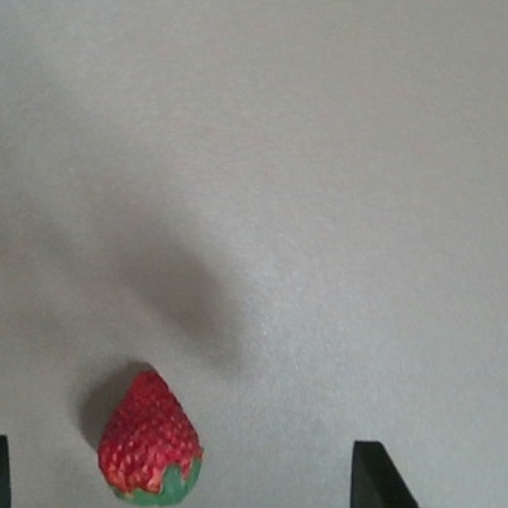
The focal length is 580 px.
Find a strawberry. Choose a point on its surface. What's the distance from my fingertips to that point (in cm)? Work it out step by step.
Where the fingertips would meet: at (181, 473), depth ≈ 16.4 cm
Strawberry: at (151, 453), depth ≈ 16.2 cm
Ahead = object depth − fingertip depth = 16.2 − 16.4 = -0.2 cm
Right of the fingertips ≈ -0.8 cm
Down from the fingertips ≈ -0.7 cm
Straight-line distance = √(ahead² + right² + down²) = √((-0.2)² + (-0.8)² + (-0.7)²) = 1.1 cm
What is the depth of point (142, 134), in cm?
17.4
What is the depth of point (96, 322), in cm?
18.1
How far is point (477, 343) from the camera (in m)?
0.21
